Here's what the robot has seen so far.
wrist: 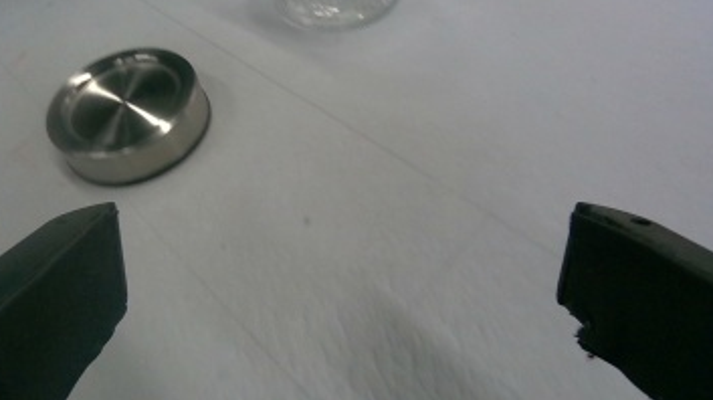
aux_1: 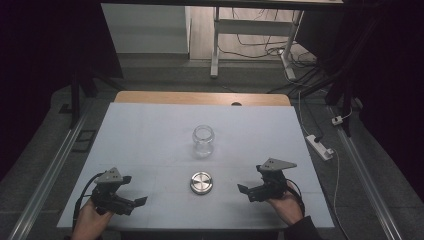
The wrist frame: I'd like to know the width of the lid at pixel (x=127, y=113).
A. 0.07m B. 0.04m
A. 0.07m
